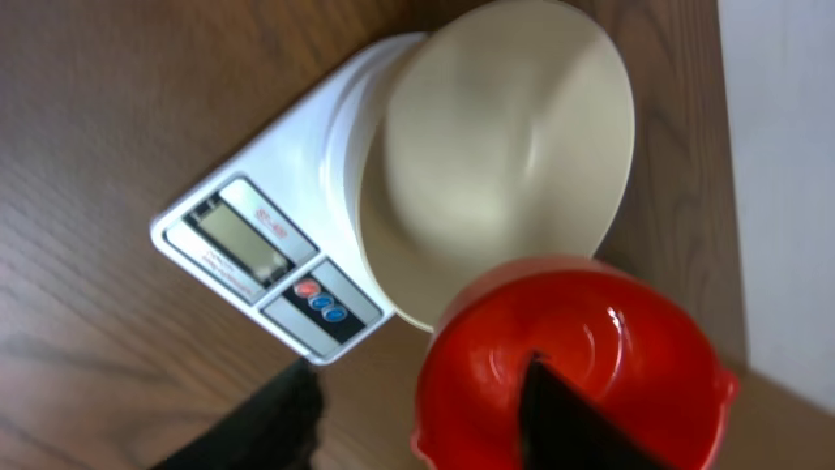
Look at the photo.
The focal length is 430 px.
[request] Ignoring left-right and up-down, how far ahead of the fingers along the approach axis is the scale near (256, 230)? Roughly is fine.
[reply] ~0.15m
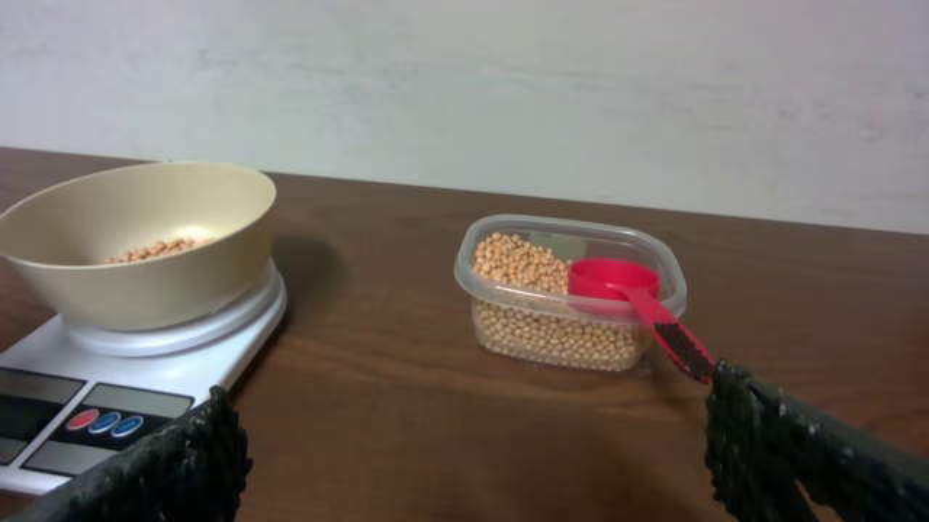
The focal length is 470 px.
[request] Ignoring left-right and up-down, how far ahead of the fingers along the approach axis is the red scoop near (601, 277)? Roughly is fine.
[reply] ~0.25m
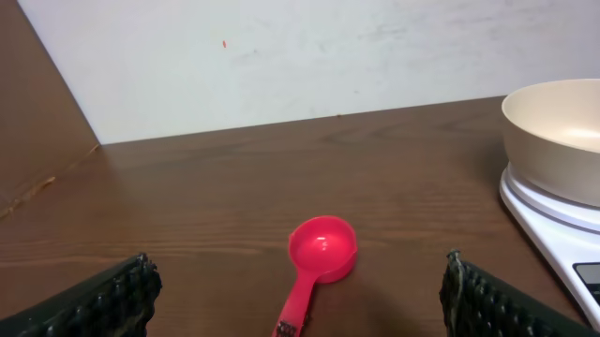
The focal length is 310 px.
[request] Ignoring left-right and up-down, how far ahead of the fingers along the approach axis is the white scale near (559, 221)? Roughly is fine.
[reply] ~0.15m
